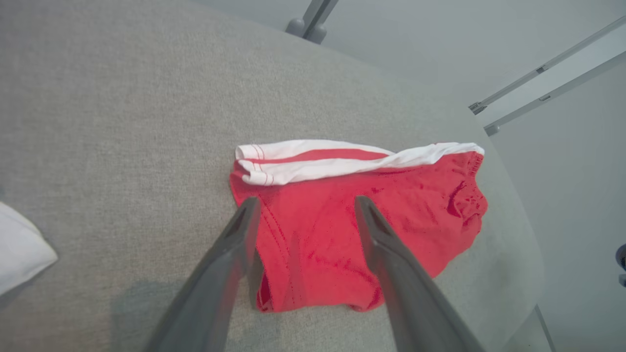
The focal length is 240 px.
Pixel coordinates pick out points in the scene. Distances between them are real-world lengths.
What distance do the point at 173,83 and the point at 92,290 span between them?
154mm

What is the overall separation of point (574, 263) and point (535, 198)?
0.264 meters

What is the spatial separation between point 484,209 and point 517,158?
3.345ft

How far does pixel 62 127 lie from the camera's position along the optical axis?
0.143 meters

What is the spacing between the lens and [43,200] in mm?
125

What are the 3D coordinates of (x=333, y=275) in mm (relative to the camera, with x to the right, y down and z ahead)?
(15, 74, 169)

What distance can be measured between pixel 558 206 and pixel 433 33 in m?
0.830

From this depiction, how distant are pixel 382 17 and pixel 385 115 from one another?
1.465ft

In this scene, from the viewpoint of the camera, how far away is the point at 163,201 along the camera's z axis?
0.155 metres

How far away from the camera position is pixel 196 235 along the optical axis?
0.515ft

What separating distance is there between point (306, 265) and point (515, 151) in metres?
1.263

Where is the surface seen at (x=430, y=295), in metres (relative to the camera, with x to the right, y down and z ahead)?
(0.030, 0.032, 0.061)

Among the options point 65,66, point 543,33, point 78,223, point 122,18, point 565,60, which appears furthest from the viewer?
point 565,60

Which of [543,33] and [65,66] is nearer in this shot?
[65,66]

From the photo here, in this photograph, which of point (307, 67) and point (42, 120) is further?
point (307, 67)

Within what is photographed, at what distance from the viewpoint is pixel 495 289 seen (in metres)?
0.332

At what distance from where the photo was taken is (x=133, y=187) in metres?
0.150

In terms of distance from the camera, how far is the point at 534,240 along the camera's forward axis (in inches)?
18.96

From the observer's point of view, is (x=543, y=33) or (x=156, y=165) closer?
(x=156, y=165)

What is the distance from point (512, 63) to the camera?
933 mm

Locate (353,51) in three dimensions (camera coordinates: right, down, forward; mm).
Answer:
(127, -363, 728)

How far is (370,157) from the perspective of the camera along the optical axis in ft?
0.766

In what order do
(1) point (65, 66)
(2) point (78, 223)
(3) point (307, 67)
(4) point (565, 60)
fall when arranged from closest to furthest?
(2) point (78, 223)
(1) point (65, 66)
(3) point (307, 67)
(4) point (565, 60)
